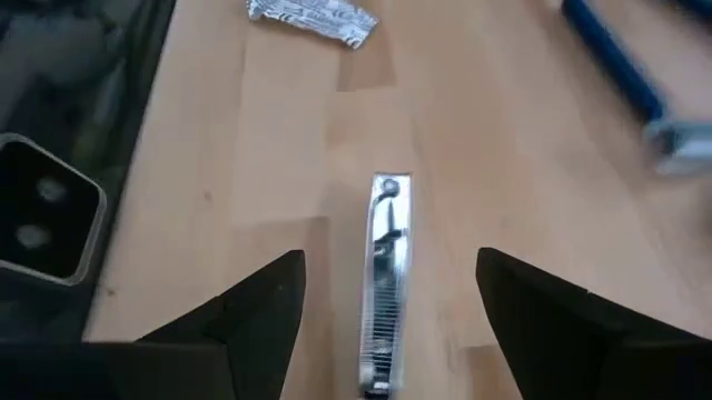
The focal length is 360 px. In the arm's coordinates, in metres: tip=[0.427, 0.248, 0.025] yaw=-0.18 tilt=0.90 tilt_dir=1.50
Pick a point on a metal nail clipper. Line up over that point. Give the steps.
Metal nail clipper: at (384, 277)
Where the gripper would land: (401, 281)
Gap right in the image ≈ -0.005 m
Gap up in the image ≈ 0.002 m
Image right, in the arm's axes = (cos(yaw), sin(yaw)) = (cos(-0.18), sin(-0.18)) = (0.984, -0.179)
Image up, in the arm's axes = (-sin(yaw), cos(yaw)) = (0.179, 0.984)
Move = gap right × image right + gap up × image up = -0.005 × (0.984, -0.179) + 0.002 × (0.179, 0.984) = (-0.005, 0.003) m
New position = tip + move = (0.427, 0.248) + (-0.005, 0.003) = (0.422, 0.251) m
Distance to move = √((-0.005)² + 0.003²) = 0.006 m
Lined up before the move (within 0.02 m)? 0.006 < 0.02, so yes
